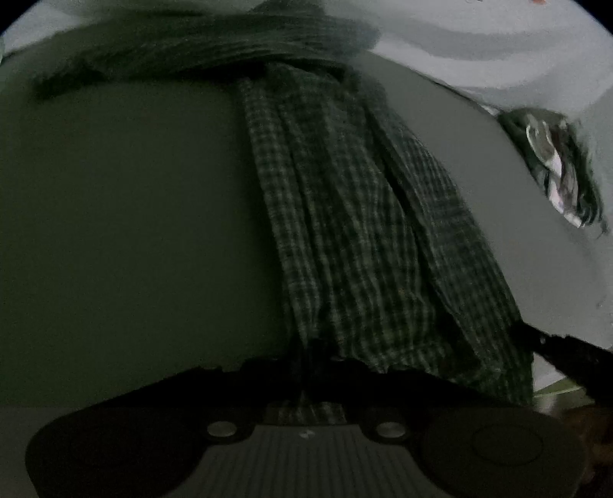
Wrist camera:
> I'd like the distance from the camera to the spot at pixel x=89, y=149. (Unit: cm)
about 22.0 cm
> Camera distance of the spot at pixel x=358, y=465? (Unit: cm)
about 4.8 cm
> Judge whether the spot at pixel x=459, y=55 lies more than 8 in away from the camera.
yes
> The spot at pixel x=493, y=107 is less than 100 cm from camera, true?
yes
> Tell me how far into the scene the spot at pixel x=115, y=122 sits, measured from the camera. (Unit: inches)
about 9.5 in
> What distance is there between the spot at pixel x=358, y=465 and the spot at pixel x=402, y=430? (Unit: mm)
about 16 mm
